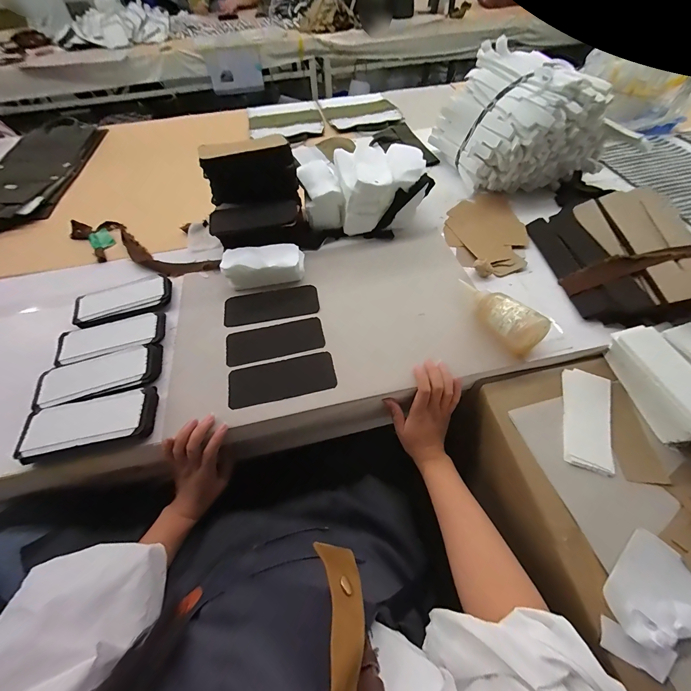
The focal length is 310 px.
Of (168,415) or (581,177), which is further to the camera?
(581,177)

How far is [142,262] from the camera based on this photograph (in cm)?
62.0

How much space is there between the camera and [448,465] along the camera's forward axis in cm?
46.7

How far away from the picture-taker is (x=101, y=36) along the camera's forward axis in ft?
4.80

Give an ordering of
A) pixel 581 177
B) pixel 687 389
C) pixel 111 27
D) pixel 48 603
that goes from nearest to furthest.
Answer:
pixel 48 603, pixel 687 389, pixel 581 177, pixel 111 27

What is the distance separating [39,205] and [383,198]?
818mm

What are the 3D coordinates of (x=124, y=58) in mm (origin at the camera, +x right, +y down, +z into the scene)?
(-1007, -1304, 1393)

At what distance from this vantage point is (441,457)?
472 mm

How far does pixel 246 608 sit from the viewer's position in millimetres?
249

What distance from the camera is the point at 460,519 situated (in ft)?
1.40

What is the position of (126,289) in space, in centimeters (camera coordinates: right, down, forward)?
(-40.6, -10.3, 56.8)

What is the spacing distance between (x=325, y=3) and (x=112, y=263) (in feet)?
5.96

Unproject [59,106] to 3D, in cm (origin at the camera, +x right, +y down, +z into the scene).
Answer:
(-142.0, -118.6, 152.2)

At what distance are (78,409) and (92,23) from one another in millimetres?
2064

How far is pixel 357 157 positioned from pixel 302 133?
403mm

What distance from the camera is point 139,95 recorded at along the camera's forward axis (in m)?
1.54

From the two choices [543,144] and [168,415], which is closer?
[168,415]

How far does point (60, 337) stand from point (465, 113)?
0.94 metres

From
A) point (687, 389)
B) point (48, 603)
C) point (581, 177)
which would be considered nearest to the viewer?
point (48, 603)

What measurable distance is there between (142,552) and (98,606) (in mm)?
59

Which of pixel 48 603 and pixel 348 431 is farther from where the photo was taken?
pixel 348 431

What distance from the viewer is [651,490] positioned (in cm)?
38.5

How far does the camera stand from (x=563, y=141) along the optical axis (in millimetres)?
643
